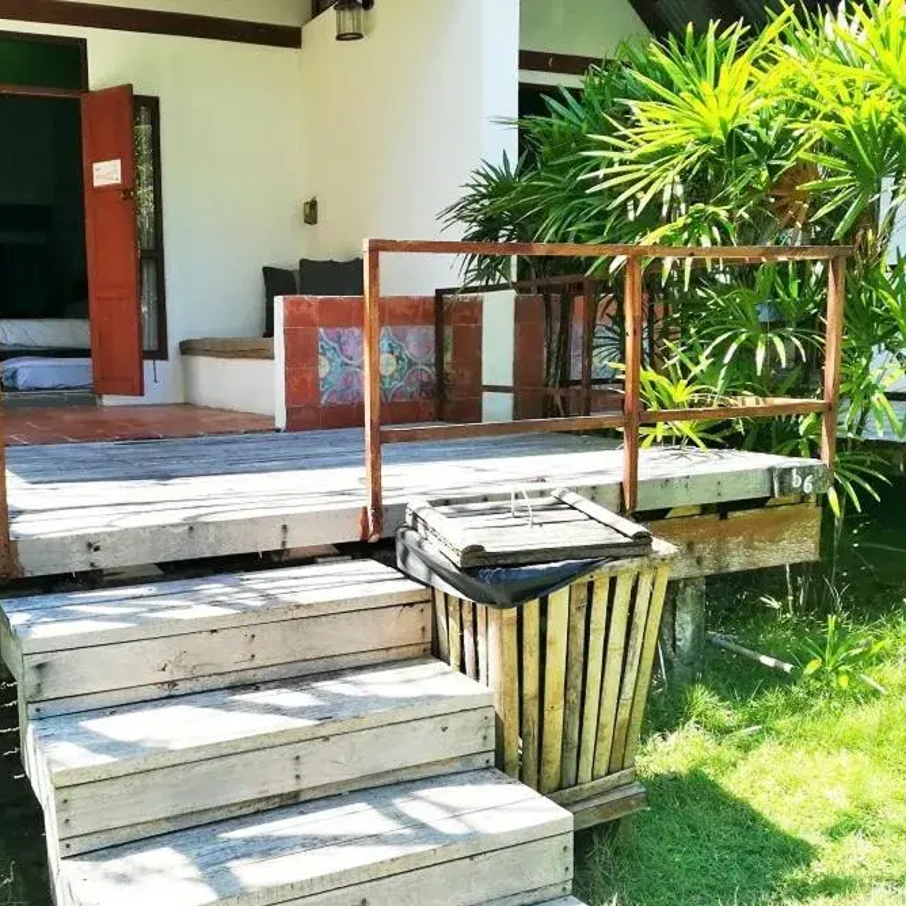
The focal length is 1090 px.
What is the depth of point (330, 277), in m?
7.021
